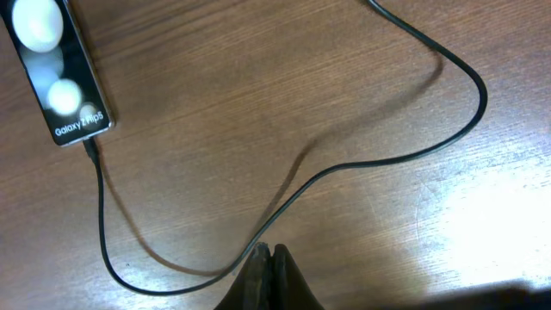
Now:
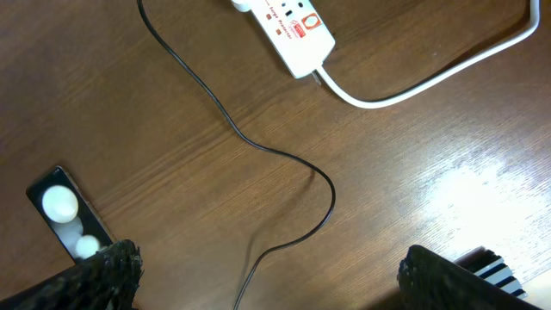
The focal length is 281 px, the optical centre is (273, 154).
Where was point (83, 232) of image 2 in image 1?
[62, 74]
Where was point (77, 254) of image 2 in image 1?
[48, 104]
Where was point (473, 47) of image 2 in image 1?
out of view
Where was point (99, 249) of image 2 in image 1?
[79, 106]
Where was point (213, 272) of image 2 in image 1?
[234, 182]
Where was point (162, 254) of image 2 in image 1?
[167, 136]
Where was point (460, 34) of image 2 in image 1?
out of view
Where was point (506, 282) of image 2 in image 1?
out of view
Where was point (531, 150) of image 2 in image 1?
out of view
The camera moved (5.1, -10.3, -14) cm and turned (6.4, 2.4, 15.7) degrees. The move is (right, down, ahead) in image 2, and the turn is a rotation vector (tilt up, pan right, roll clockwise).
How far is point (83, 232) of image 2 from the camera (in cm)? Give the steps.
In image 1: (62, 74)
Lens distortion: small
Without the rotation = (62, 74) rotated by (-6.4, -2.4, -15.7) degrees = (36, 167)
Shift in y = 167 − 232 = -65 px
Pixels from centre = 167 − 154 = 13 px
Depth = (focal length × move down − pixels from centre × move ahead) ÷ shift = (281 × (-10.3) − 13 × (-14)) ÷ (-65) = (-2894.3 − (-182)) ÷ (-65) = -2712.3 ÷ (-65) = 41.7 cm
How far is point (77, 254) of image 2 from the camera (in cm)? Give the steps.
In image 1: (48, 104)
Lens distortion: small
Without the rotation = (48, 104) rotated by (-6.4, -2.4, -15.7) degrees = (27, 200)
Shift in y = 200 − 254 = -54 px
Pixels from centre = 200 − 154 = 46 px
Depth = (focal length × move down − pixels from centre × move ahead) ÷ shift = (281 × (-10.3) − 46 × (-14)) ÷ (-54) = (-2894.3 − (-644)) ÷ (-54) = -2250.3 ÷ (-54) = 41.7 cm
